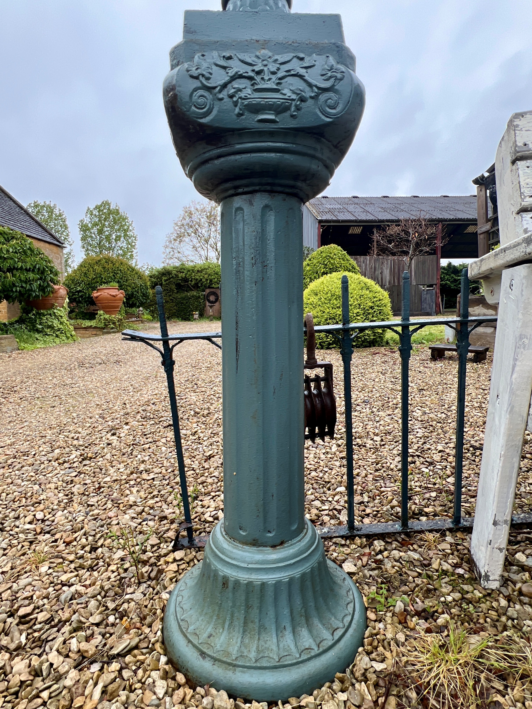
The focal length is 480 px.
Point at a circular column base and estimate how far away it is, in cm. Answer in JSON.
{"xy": [264, 618], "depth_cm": 106.7}
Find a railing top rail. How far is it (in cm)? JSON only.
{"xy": [317, 327], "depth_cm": 137.7}
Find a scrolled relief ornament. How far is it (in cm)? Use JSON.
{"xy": [267, 86], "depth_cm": 91.5}
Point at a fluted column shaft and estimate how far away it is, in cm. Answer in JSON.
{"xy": [264, 368], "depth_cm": 104.1}
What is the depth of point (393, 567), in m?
1.403
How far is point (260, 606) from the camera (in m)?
1.067
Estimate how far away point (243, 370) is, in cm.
104.7
